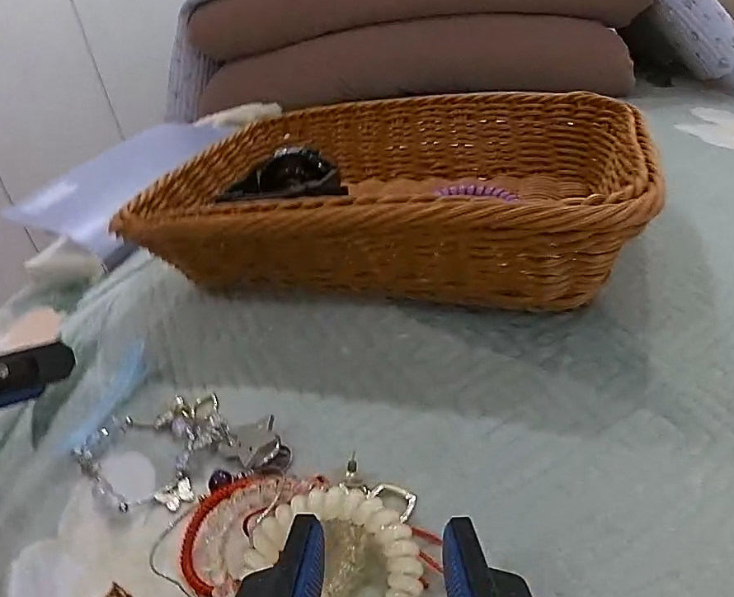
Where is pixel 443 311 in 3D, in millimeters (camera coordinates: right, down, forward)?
(35, 6, 233)

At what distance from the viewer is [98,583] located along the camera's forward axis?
0.490 feet

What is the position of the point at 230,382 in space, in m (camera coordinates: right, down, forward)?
(-0.063, 0.037, 0.227)

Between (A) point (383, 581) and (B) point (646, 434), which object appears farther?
(B) point (646, 434)

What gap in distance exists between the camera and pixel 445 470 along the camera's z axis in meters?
0.162

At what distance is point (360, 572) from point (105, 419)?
162 mm

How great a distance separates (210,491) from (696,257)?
263 millimetres

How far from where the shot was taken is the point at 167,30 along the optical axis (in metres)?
1.406

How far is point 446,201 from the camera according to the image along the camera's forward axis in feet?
0.600

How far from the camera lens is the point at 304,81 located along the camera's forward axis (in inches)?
25.67

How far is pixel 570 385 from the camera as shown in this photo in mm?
181

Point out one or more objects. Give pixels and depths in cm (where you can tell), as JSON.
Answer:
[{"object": "purple coil hair tie", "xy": [477, 191]}, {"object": "cream coil hair tie", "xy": [378, 595]}, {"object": "wicker basket", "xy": [403, 248], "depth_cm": 21.1}, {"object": "black watch", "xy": [288, 174], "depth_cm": 29.0}]

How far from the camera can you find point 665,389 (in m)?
0.168

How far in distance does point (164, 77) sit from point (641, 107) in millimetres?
1411

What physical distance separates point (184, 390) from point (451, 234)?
143 millimetres

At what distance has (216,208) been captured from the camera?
0.758 ft

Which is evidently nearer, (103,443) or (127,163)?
(103,443)

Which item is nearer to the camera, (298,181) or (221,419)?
(221,419)
